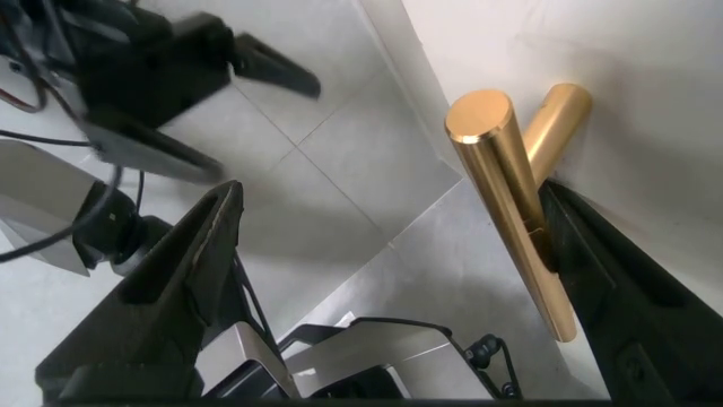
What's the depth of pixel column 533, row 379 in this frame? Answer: About 64.1 cm
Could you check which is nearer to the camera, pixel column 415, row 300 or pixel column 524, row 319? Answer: Pixel column 524, row 319
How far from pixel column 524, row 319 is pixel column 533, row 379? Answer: About 10.5 cm
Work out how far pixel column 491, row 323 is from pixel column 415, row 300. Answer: About 18.6 cm
